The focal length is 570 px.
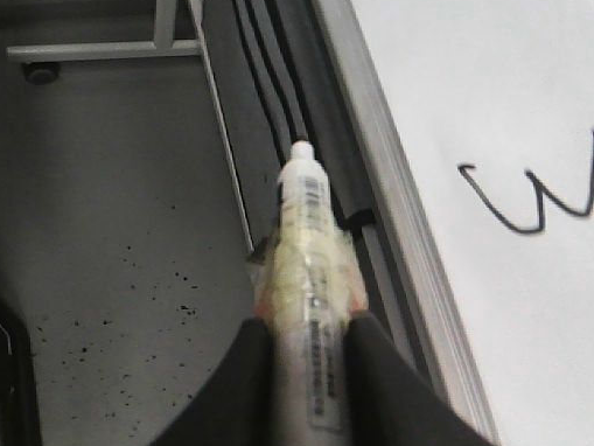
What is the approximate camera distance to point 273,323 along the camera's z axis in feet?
0.369

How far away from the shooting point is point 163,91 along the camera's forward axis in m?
1.215

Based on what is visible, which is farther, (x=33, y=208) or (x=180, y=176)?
(x=180, y=176)

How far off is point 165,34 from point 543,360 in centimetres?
103.7

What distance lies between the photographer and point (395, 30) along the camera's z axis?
314 millimetres

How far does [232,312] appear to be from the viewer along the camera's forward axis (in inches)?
43.41

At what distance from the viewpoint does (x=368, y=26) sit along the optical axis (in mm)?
326

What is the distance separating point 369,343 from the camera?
0.100 metres

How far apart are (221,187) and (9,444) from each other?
22.64 inches

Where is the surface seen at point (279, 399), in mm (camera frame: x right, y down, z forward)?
(-3, 30, 97)

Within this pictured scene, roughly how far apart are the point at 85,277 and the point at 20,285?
0.347ft

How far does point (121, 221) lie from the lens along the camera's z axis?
1.108 metres

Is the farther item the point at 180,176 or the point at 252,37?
the point at 180,176

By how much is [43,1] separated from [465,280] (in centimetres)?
108.3

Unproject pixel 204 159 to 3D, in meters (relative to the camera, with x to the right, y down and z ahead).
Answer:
(-0.192, -0.133, 1.190)

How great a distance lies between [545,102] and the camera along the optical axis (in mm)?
263

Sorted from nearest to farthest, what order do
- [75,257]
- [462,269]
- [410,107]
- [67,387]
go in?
[462,269] < [410,107] < [67,387] < [75,257]

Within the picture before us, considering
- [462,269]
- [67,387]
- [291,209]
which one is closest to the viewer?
[291,209]

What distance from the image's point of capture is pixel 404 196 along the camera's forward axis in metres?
0.304

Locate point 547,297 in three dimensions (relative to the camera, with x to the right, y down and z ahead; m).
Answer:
(0.113, 0.033, 0.258)

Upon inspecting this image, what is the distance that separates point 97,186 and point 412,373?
110.9cm

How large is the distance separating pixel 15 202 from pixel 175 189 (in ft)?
0.939

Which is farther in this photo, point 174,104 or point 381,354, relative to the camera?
point 174,104
